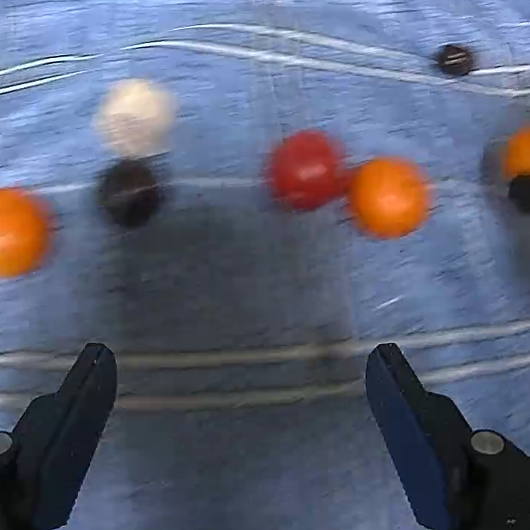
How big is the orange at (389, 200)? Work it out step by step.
Physical size ≈ 3.1 cm
Endpoints: (389, 157), (389, 237)
Apparent size = 237 − 157 = 80 px
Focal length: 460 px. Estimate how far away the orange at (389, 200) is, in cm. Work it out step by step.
Depth = focal length × physical size ÷ apparent size = 460 × 3.1 ÷ 80 = 17.8 cm
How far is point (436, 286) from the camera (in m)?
0.17
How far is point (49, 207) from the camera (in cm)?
17.0
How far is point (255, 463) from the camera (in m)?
0.14
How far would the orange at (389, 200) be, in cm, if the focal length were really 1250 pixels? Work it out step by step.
Depth = focal length × physical size ÷ apparent size = 1250 × 3.1 ÷ 80 = 48.4 cm
